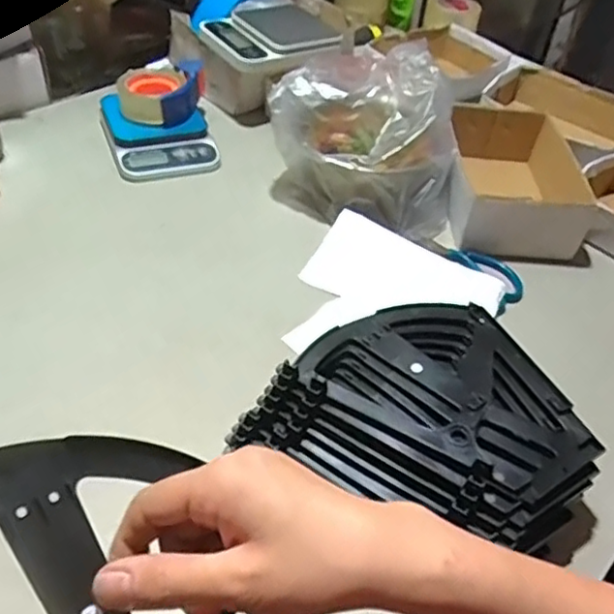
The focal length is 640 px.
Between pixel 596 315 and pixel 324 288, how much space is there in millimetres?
383

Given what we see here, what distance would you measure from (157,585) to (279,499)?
63 mm

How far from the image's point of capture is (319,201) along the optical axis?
905 mm

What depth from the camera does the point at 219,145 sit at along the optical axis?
39.55 inches

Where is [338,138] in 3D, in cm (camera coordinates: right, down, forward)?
(4.2, -22.3, 84.0)

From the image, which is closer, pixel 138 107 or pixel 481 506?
pixel 481 506

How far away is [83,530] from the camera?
11.77 inches

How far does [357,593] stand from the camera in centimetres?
26.9

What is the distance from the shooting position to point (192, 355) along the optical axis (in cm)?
68.1

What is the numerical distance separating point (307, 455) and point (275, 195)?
0.464 metres

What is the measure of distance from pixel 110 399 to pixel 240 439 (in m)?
0.148

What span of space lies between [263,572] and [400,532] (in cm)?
6.5

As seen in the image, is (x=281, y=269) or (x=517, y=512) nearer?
(x=517, y=512)

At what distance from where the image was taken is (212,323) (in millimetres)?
725

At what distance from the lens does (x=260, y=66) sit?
1036 millimetres

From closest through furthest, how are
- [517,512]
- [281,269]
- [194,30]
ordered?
1. [517,512]
2. [281,269]
3. [194,30]

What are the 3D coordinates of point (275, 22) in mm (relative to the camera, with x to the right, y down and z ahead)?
(-59, -530, 1187)

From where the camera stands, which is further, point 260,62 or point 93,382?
point 260,62

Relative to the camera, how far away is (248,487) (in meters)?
0.280

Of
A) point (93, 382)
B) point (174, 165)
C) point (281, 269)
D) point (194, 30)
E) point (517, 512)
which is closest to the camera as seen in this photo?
point (517, 512)

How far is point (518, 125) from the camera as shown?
1.022 meters

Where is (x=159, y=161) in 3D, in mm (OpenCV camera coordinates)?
(-217, -215, 937)

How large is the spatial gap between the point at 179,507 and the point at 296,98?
2.139 feet
